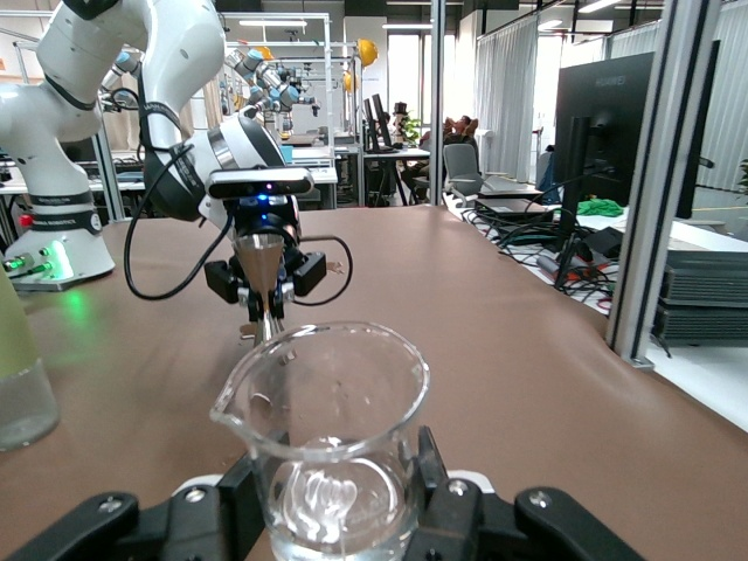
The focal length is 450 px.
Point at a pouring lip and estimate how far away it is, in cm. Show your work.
Location: (263, 444)
Endpoints: (221, 391), (428, 391)
Apparent span = 428 − 221 = 207 px
Actual span ≈ 5.4 cm
Depth = focal length × actual span ÷ apparent span = 450 × 5.4 ÷ 207 = 11.7 cm
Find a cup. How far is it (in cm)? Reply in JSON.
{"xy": [323, 402], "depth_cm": 14.5}
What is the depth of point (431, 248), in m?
1.19
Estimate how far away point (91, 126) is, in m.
0.95
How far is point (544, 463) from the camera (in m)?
0.45
